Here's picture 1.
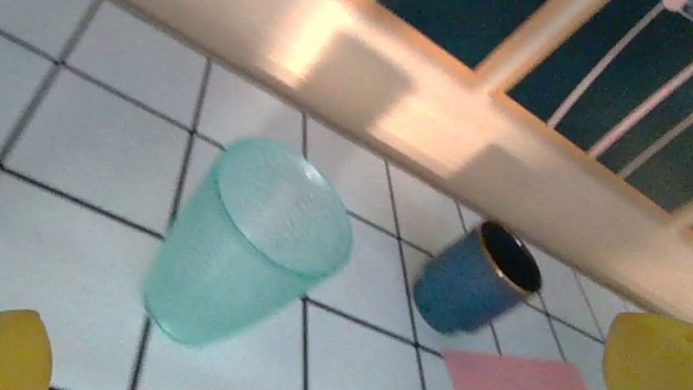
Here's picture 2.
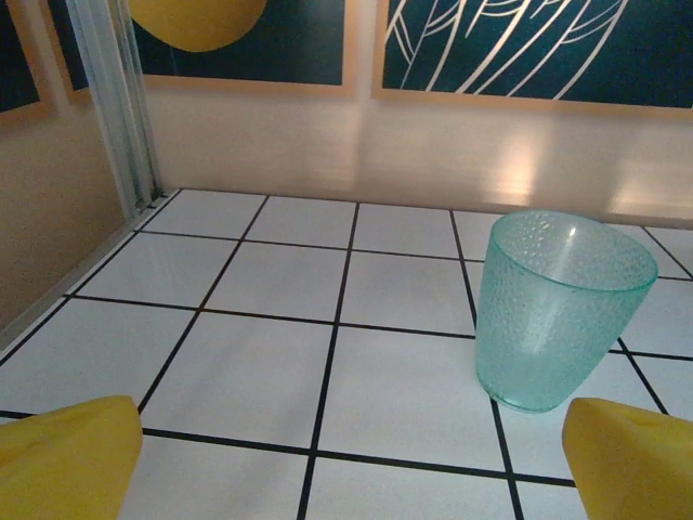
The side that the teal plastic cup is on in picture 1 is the left.
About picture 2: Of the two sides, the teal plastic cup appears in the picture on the right.
